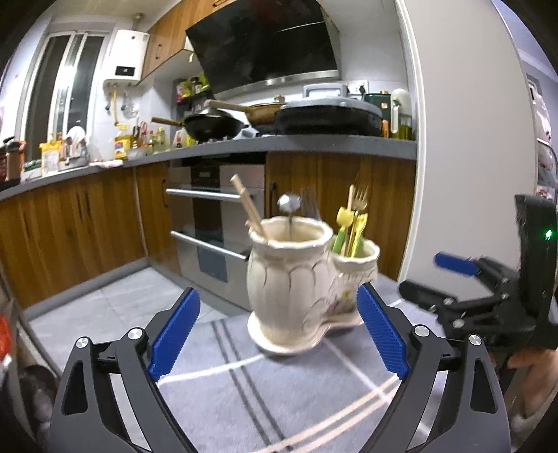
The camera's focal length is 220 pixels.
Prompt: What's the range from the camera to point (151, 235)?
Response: 121.5 cm

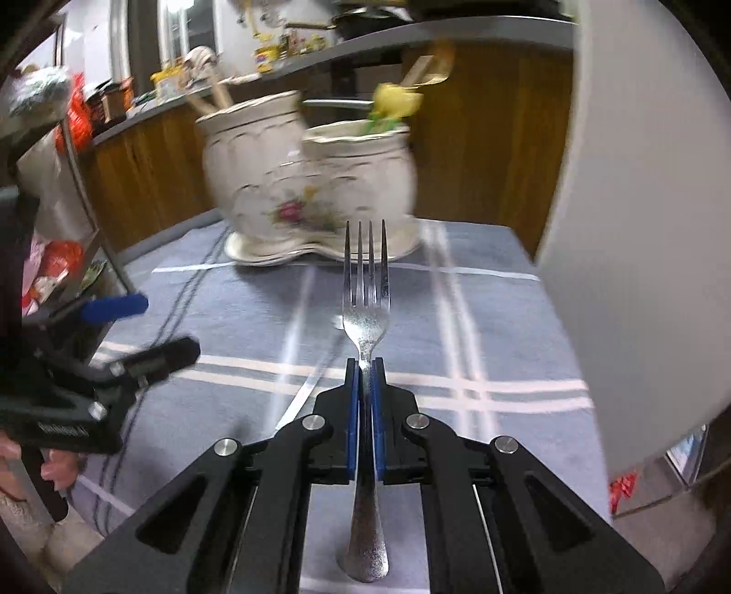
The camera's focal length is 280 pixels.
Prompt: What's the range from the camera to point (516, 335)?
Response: 18.7 cm

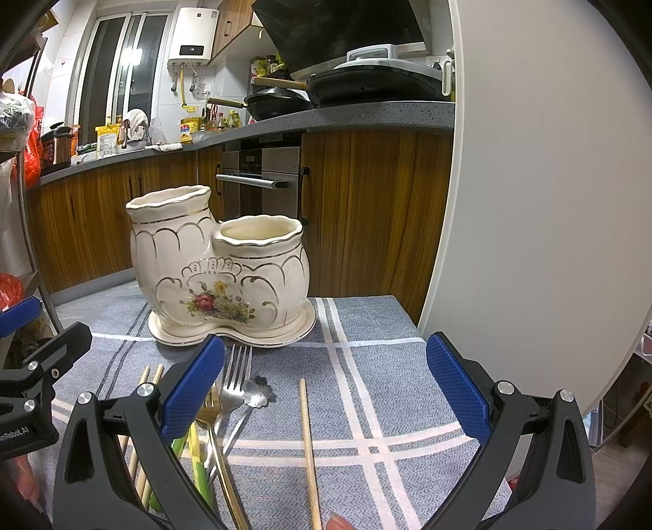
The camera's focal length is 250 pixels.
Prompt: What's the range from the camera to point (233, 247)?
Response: 18.5 cm

